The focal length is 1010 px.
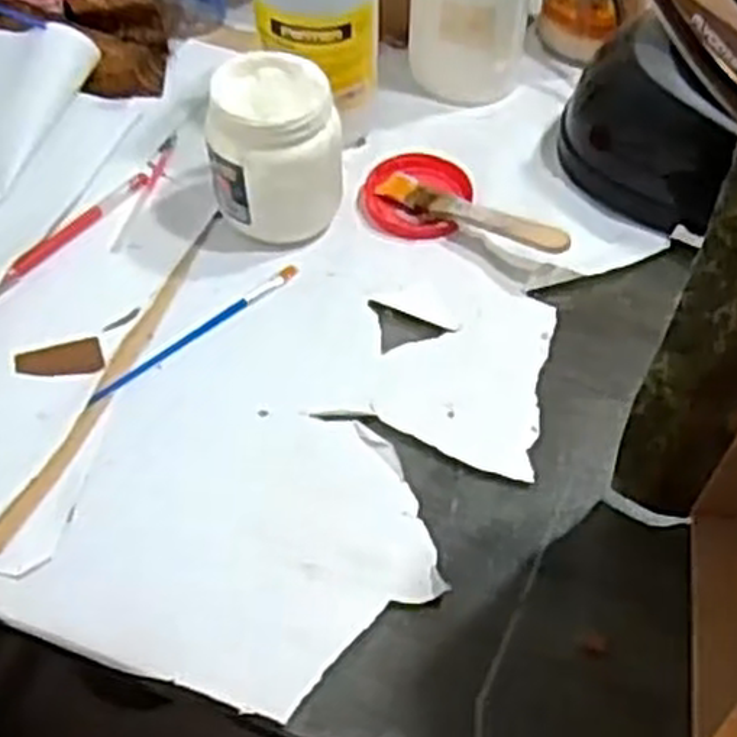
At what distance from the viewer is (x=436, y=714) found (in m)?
0.47

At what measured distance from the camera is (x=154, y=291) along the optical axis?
0.62 metres

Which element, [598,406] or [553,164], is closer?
[598,406]

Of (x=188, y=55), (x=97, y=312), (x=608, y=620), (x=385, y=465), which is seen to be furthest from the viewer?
(x=188, y=55)

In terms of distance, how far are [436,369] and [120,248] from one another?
0.684ft

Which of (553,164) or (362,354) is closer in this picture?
(362,354)

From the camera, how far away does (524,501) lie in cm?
52.7

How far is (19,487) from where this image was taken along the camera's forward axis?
20.88 inches

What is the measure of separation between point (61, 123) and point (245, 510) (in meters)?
0.32

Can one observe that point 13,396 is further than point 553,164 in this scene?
No

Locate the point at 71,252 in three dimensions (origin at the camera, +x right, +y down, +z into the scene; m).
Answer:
(-0.173, -0.067, 0.633)

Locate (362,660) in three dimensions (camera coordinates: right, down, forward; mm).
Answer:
(-1, 139, 474)

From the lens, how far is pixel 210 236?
646 millimetres

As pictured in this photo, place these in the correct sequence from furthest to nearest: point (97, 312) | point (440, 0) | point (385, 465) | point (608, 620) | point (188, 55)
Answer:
point (188, 55), point (440, 0), point (97, 312), point (385, 465), point (608, 620)

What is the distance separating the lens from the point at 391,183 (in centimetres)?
66.9

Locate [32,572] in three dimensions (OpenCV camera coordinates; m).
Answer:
(-0.158, 0.099, 0.504)

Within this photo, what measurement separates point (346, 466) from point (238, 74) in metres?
0.24

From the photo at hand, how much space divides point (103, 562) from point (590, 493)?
25.1 cm

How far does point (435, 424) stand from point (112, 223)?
0.24 meters

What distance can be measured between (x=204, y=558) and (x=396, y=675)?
11.3cm

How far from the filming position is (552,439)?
1.820 ft

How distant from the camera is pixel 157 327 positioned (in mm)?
600

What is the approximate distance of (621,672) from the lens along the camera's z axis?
462 mm
